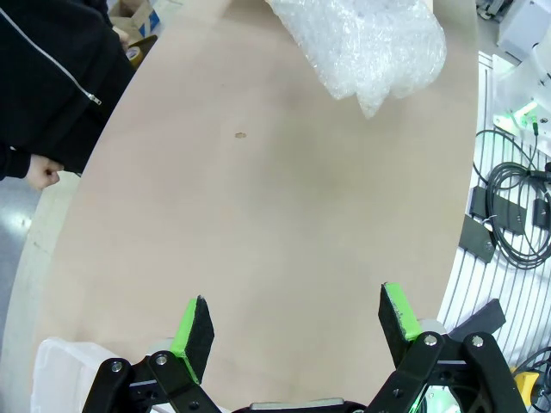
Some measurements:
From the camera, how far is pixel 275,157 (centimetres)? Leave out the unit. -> 44.1
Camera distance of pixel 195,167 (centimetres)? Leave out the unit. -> 44.5
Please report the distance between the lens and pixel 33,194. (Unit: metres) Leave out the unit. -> 1.413
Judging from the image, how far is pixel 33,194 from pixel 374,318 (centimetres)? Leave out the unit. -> 185.7
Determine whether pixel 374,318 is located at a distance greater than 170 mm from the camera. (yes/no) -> yes
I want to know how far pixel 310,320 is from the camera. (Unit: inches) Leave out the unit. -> 15.5
